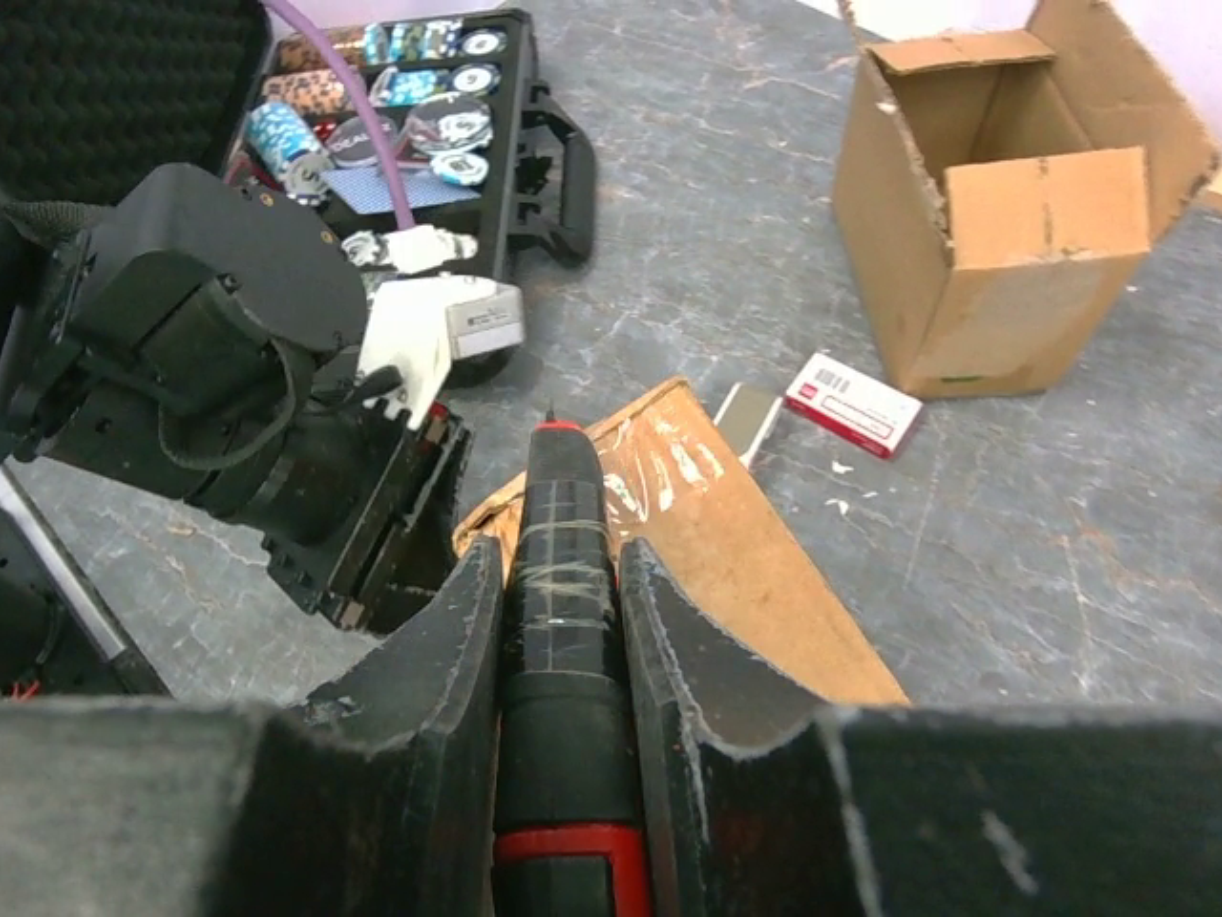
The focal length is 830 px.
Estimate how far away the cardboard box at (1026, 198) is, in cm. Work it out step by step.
Real size ≈ 20.9 cm
Edges: (844, 244), (1218, 151)
Apparent size = √((1218 − 844)² + (244 − 151)²) = 385 px
Depth = focal length × real size / apparent size = 830 × 20.9 / 385 = 45.1 cm
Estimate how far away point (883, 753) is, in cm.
3.5
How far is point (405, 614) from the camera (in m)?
0.350
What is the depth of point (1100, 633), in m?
0.415
